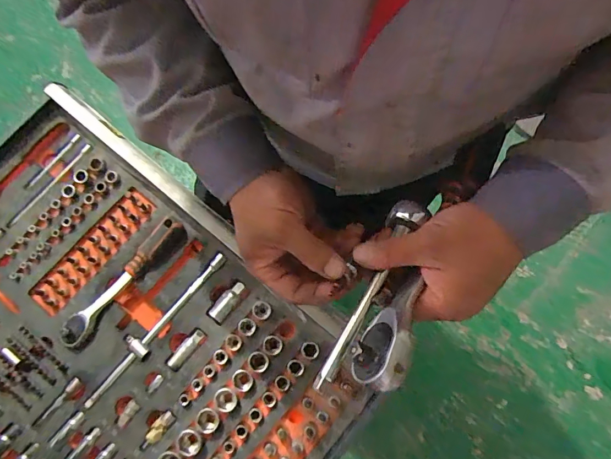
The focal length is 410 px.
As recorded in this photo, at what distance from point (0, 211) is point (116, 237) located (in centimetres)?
16.1

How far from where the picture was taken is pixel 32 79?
143.4 centimetres

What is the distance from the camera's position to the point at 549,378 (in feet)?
4.198

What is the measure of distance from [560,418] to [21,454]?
1388 millimetres

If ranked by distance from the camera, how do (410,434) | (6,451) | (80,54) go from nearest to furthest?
1. (6,451)
2. (410,434)
3. (80,54)

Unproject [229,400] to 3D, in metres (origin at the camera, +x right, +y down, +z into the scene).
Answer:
(-0.093, 0.209, 0.480)

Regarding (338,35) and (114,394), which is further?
(114,394)

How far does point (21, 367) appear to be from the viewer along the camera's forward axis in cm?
47.3

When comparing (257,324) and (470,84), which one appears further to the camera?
(257,324)

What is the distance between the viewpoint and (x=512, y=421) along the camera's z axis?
1.228 meters

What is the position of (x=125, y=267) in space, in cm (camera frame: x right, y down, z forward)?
(-22.9, 4.9, 50.8)

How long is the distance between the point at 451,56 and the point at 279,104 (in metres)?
0.123

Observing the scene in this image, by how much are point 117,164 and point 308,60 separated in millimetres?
372

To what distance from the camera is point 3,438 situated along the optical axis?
45.8cm

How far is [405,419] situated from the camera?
1.164m

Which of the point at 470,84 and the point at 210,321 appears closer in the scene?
the point at 470,84

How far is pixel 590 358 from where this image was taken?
1278mm

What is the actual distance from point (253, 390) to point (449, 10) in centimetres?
42.1

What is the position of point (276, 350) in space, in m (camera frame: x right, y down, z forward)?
(-0.038, 0.150, 0.496)

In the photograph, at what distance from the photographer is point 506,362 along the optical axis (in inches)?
50.20

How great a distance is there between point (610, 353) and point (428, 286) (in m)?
1.329

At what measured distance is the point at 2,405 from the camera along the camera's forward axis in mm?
466

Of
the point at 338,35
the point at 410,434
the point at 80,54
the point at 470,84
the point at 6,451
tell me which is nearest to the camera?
the point at 338,35
